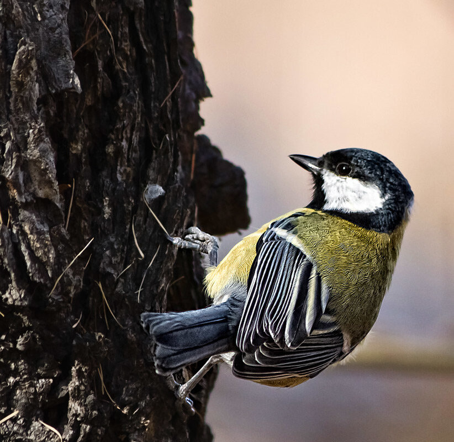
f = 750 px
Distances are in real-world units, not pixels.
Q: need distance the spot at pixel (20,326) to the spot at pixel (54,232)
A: approximately 3 cm
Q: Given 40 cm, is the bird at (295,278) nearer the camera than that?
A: yep
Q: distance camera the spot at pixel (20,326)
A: approximately 24 cm
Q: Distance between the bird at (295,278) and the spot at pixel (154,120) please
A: approximately 8 cm
